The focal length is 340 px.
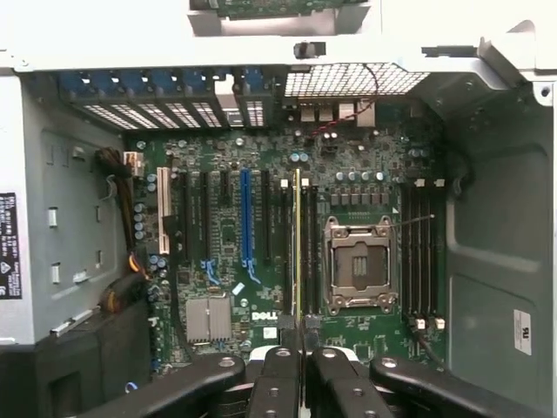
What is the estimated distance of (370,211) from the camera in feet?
1.166

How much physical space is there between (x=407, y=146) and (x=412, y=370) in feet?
0.981

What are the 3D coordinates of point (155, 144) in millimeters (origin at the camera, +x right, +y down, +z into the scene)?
(-125, -70, 348)

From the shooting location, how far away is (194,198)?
1.150 feet

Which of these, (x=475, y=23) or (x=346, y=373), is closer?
(x=346, y=373)

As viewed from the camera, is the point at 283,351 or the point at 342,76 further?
the point at 342,76

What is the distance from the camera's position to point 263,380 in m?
0.090

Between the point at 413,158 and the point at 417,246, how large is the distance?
0.091 m

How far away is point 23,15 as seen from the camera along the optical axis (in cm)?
35.8

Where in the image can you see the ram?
[298, 244]

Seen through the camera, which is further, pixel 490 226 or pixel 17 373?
pixel 490 226

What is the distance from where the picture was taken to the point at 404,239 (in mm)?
356

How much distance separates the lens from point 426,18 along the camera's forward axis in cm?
37.1

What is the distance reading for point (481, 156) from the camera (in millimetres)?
300

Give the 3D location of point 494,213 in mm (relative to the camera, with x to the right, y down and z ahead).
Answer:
(184, 0, 287)

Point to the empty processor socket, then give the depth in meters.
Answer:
(357,264), 0.355 meters

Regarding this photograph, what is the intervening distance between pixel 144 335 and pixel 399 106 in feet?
1.089

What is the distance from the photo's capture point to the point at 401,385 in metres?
0.093

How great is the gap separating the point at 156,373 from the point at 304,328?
27.9 cm
